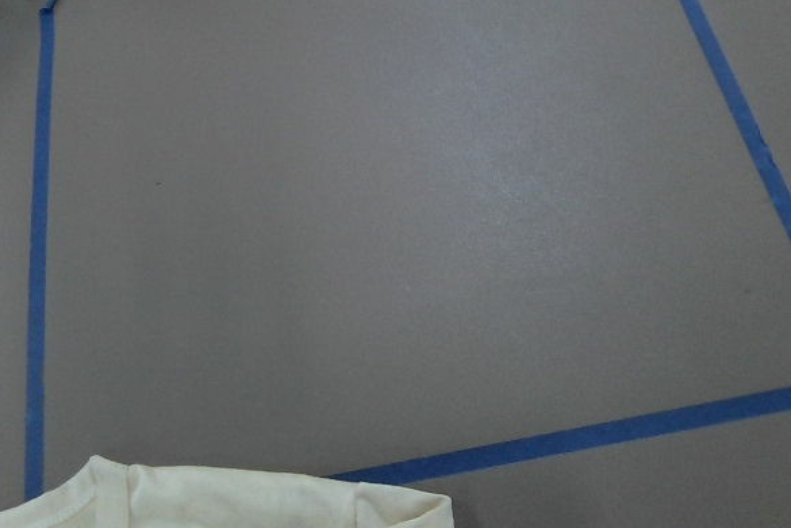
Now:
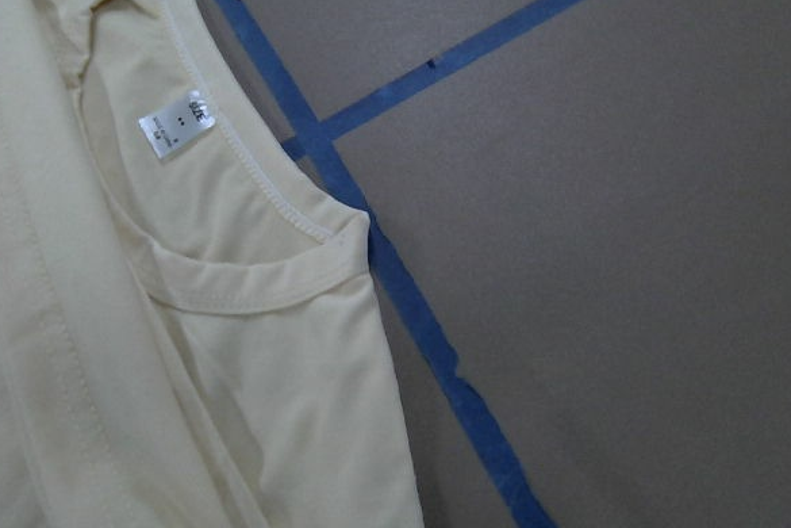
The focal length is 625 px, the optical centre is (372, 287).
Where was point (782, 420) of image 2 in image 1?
out of view
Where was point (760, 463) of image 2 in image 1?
out of view
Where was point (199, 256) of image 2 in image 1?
out of view
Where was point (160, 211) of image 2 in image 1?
out of view
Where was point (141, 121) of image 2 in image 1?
out of view
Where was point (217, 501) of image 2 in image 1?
out of view
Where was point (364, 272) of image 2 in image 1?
out of view
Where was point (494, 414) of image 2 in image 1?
out of view
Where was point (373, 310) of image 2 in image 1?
out of view
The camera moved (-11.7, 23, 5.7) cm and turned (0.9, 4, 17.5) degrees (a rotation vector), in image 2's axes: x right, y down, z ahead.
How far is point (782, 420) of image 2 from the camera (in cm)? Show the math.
Same point in image 1: out of view, so can't triangulate
Depth by eye ≈ 17.3 cm
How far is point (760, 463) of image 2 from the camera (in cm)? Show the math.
Same point in image 1: out of view, so can't triangulate
Depth by eye ≈ 17.1 cm
